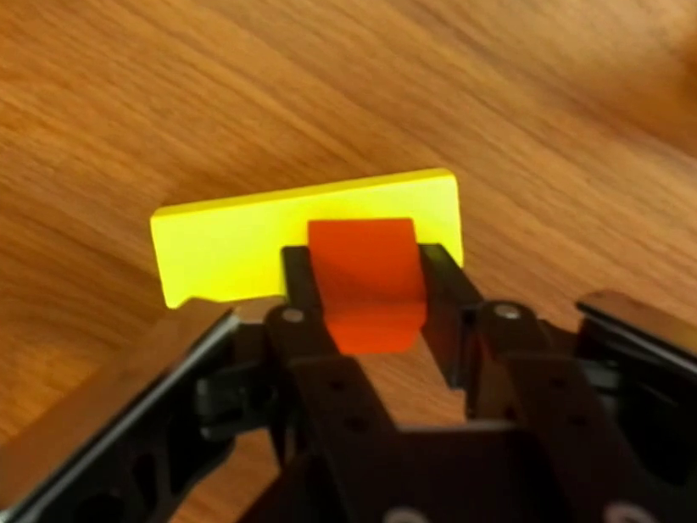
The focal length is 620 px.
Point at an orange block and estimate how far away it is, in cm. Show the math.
Position in the image: (368, 285)
Edge pixels: (359, 219), (380, 352)
Size in the image = sqrt((380 - 359)^2 + (352 - 219)^2) = 135 px
Real size ≈ 3.6 cm
Distance = focal length * real size / size in the image = 620 * 3.6 / 135 = 16.5 cm
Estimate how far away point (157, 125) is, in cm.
19.6
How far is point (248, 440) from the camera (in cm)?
23.0
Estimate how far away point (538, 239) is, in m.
0.201
